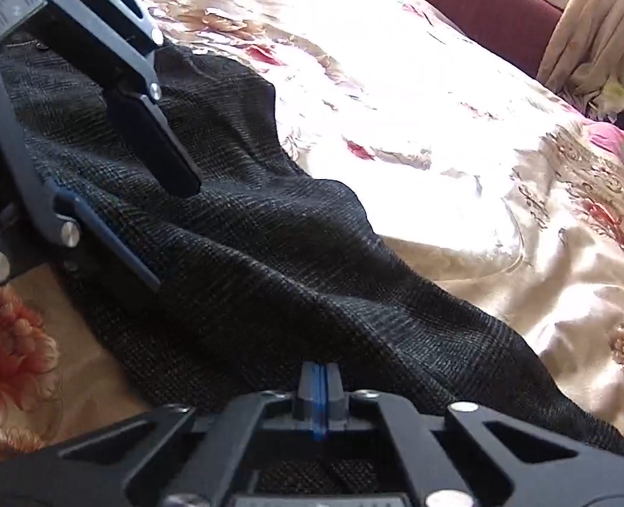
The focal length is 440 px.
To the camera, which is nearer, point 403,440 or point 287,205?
point 403,440

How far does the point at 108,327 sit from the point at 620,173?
0.83m

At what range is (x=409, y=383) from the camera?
0.541 feet

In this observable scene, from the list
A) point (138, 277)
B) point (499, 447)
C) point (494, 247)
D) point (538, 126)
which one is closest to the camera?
point (499, 447)

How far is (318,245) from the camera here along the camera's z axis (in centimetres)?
24.2

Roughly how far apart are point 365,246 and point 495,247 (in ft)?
0.47

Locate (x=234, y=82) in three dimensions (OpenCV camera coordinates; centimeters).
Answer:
(-5.6, -12.4, 30.4)

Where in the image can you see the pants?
[263, 248]

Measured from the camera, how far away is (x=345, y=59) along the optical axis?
1.810ft

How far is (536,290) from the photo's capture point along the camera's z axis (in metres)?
0.33

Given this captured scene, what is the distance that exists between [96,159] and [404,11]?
107.2cm

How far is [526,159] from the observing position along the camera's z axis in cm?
57.4

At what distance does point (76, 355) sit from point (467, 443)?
0.507 ft

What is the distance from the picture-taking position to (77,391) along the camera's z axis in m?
0.16

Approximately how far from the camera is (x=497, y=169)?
0.50 m

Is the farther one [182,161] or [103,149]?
[103,149]

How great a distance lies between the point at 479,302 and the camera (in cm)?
28.7

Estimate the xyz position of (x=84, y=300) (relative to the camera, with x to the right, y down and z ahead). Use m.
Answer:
(-0.098, 0.020, 0.174)
